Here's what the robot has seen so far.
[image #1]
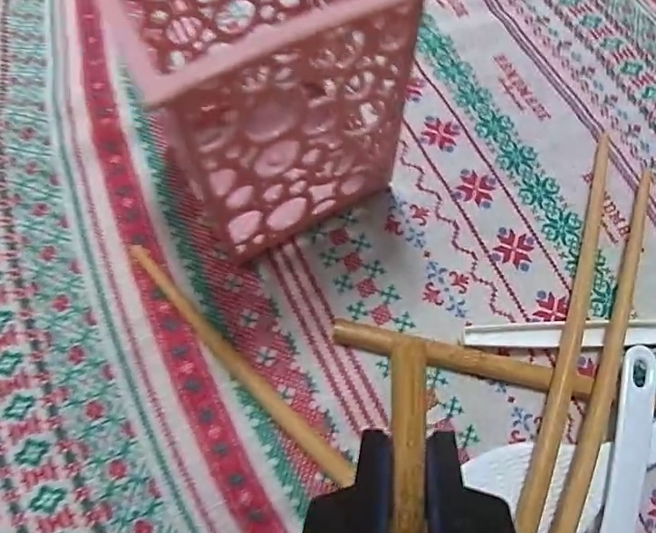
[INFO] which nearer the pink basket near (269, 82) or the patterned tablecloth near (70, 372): the pink basket
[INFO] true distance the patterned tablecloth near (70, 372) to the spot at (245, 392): 67 mm
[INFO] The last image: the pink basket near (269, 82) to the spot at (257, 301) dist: 91 mm
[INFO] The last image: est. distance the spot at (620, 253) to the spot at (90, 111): 238 mm
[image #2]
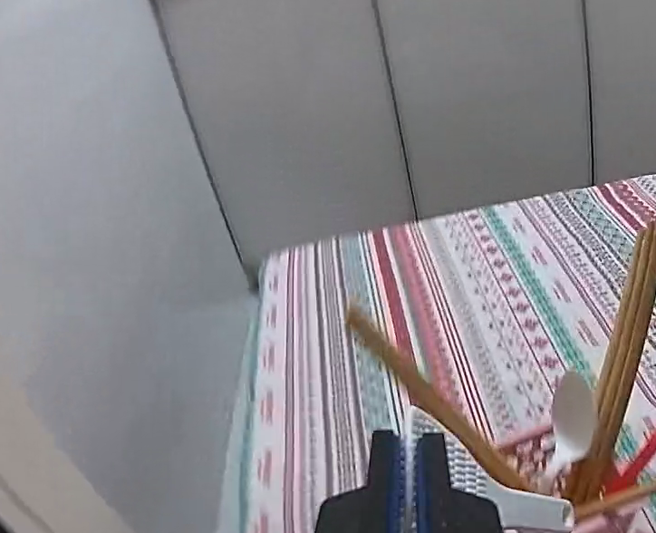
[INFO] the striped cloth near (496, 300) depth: 568 mm
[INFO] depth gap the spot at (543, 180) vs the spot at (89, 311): 522 mm
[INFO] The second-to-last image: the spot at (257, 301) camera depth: 202 mm
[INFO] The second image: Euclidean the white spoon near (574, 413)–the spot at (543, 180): 955 mm
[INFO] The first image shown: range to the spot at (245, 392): 189 mm
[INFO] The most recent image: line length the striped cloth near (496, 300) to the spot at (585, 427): 314 mm
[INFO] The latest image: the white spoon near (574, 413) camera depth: 265 mm
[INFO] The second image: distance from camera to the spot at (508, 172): 1116 mm
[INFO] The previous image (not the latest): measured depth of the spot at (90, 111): 244 mm
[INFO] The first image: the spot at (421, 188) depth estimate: 219 mm
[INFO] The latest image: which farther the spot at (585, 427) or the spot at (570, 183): the spot at (570, 183)
